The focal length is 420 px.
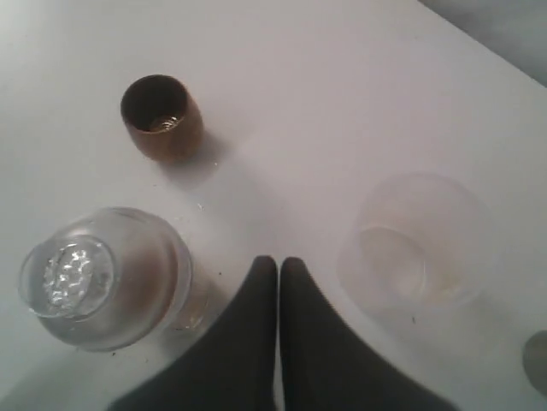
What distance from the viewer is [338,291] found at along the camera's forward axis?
1.321 feet

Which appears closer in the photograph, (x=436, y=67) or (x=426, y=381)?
(x=426, y=381)

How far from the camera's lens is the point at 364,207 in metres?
0.430

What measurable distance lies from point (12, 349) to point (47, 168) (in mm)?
184

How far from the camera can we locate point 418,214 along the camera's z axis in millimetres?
426

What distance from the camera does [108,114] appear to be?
48.3 centimetres

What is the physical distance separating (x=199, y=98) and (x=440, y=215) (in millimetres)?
292

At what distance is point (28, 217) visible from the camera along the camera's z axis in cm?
44.0

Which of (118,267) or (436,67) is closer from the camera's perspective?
(118,267)

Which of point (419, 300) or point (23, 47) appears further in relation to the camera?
point (23, 47)

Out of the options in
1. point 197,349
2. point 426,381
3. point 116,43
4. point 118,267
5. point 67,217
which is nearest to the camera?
point 197,349

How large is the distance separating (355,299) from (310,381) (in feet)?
1.155

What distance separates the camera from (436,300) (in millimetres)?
396

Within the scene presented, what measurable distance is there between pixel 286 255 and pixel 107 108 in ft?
0.876

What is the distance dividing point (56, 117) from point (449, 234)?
0.444 metres

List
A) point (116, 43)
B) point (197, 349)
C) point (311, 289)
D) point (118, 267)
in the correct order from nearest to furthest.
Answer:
1. point (197, 349)
2. point (311, 289)
3. point (118, 267)
4. point (116, 43)

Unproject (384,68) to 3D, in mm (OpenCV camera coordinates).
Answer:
(129, -140, 492)

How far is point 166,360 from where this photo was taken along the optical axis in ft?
1.267

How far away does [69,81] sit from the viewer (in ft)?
1.642

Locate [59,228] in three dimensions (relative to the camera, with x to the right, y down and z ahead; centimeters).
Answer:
(-21.9, 4.0, 43.6)

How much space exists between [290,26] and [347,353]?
0.502 metres

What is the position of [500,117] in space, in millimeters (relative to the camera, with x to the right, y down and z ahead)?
(249, -78, 465)

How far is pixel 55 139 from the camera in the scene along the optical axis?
474 mm
